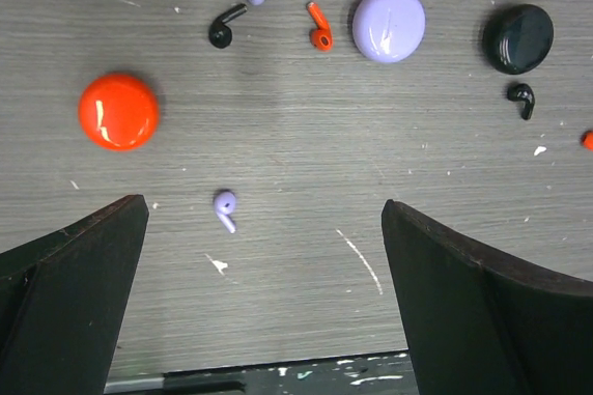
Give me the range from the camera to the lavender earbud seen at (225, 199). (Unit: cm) About 29.0 centimetres.
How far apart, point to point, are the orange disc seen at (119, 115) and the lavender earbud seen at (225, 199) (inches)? Around 3.6 inches, point to point.
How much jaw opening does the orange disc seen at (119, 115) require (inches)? 1.8 inches, roughly.
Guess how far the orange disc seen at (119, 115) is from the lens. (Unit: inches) Maybe 9.8 inches.
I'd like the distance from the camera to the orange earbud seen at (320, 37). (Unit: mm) Looks like 268 millimetres.
